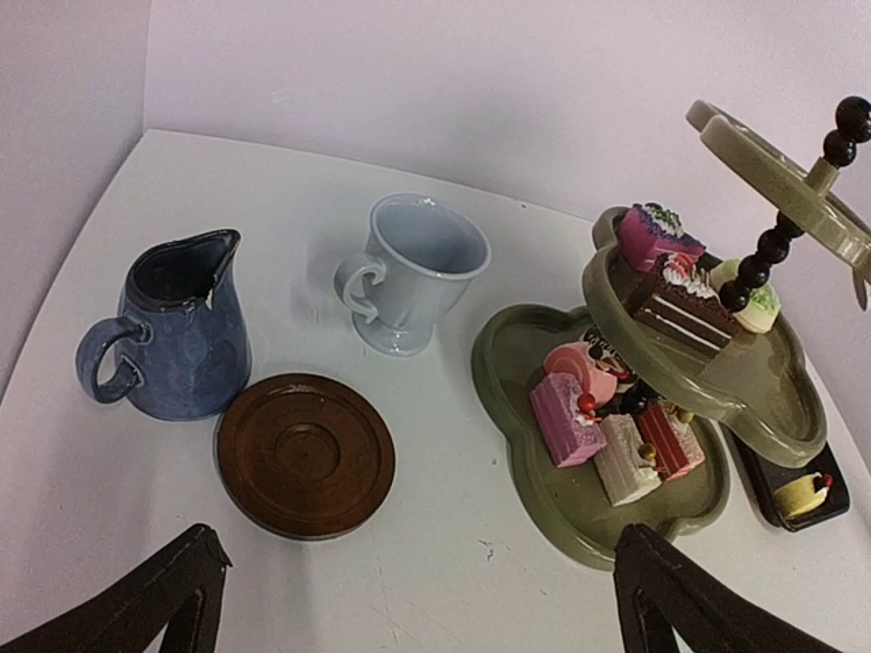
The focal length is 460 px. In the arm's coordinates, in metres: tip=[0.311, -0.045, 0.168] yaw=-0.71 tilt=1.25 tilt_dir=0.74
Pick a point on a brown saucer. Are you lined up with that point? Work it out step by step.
Brown saucer: pixel (306, 459)
Going straight down, the gripper lands at: (313, 627)
Error right in the picture ≈ -0.016 m
Error up in the picture ≈ 0.100 m
Picture right, in the arm's axes = (cos(yaw), sin(yaw)) = (cos(-0.71), sin(-0.71)) = (0.758, -0.652)
Picture up, in the arm's axes = (-sin(yaw), cos(yaw)) = (0.652, 0.758)
Move = error right × picture right + error up × picture up = -0.016 × (0.758, -0.652) + 0.100 × (0.652, 0.758) = (0.053, 0.086) m
Goal = tip + move = (0.311, -0.045) + (0.053, 0.086) = (0.364, 0.041) m
Distance to move = √(0.053² + 0.086²) = 0.101 m
Lined up (within 0.02 m)? 0.101 ≥ 0.02, so no
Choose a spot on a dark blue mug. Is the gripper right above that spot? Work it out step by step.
Dark blue mug: pixel (177, 333)
Going straight down, the gripper lands at: (313, 627)
Error right in the picture ≈ -0.100 m
Error up in the picture ≈ 0.121 m
Picture right, in the arm's axes = (cos(yaw), sin(yaw)) = (cos(-0.71), sin(-0.71)) = (0.758, -0.652)
Picture up, in the arm's axes = (-sin(yaw), cos(yaw)) = (0.652, 0.758)
Move = error right × picture right + error up × picture up = -0.100 × (0.758, -0.652) + 0.121 × (0.652, 0.758) = (0.003, 0.157) m
Goal = tip + move = (0.311, -0.045) + (0.003, 0.157) = (0.314, 0.112) m
Distance to move = √(0.003² + 0.157²) = 0.157 m
Lined up (within 0.02 m)? 0.157 ≥ 0.02, so no
